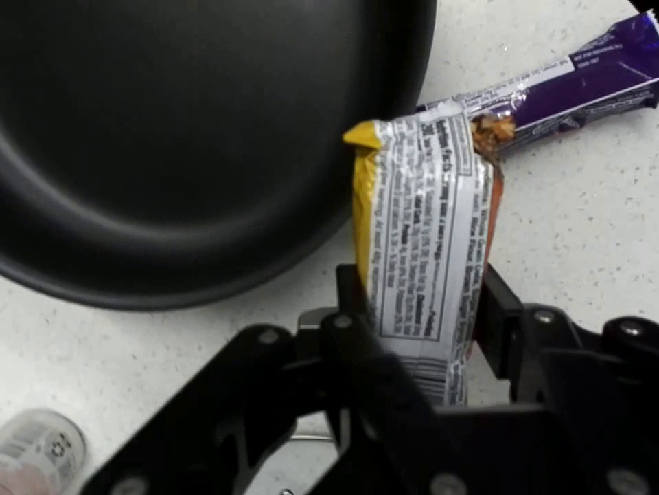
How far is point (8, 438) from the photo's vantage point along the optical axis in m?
0.301

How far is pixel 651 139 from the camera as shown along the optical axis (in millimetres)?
271

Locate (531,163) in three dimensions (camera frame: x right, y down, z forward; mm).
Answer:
(112, -47, 278)

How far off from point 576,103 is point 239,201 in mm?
179

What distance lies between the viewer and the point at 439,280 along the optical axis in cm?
14.7

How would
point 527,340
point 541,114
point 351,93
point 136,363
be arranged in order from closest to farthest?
point 527,340
point 541,114
point 351,93
point 136,363

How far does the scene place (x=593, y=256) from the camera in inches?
11.42

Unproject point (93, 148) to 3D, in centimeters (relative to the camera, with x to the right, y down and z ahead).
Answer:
(-13.4, -5.6, 28.1)

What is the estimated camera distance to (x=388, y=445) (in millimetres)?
78

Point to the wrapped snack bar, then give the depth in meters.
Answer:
[424, 255], 0.145 meters

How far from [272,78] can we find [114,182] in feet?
0.354

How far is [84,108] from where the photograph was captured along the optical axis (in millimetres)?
277

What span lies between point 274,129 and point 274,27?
53 millimetres

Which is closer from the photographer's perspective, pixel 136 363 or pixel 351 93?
pixel 351 93

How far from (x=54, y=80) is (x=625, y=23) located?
0.300 m

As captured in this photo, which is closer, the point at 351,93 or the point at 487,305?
the point at 487,305

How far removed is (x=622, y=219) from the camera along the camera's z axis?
28.4 centimetres

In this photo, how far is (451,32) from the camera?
263 millimetres
